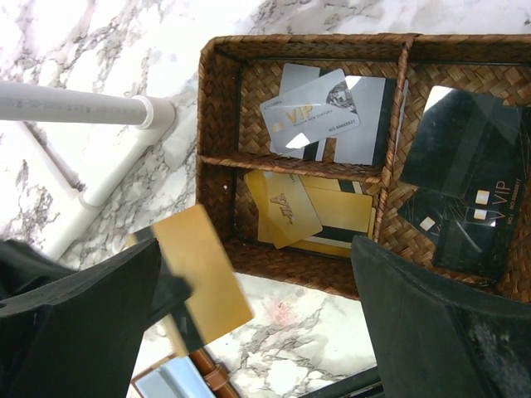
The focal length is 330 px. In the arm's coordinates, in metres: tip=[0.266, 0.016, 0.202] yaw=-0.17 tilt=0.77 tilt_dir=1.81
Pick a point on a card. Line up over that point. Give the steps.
Card: at (280, 198)
Going straight down, the gripper lands at: (329, 188)
Gap right in the image ≈ -0.049 m
Gap up in the image ≈ -0.011 m
Image right, in the arm's axes = (cos(yaw), sin(yaw)) = (cos(-0.17), sin(-0.17)) = (0.986, -0.169)
Image up, in the arm's axes = (-sin(yaw), cos(yaw)) = (0.169, 0.986)
Move = gap right × image right + gap up × image up = -0.049 × (0.986, -0.169) + (-0.011) × (0.169, 0.986) = (-0.050, -0.003) m
New position = tip + move = (0.266, 0.016) + (-0.050, -0.003) = (0.216, 0.013) m
Length of the move = √((-0.050)² + (-0.003)²) = 0.050 m
Lined up before the move (within 0.02 m)? 0.050 ≥ 0.02, so no
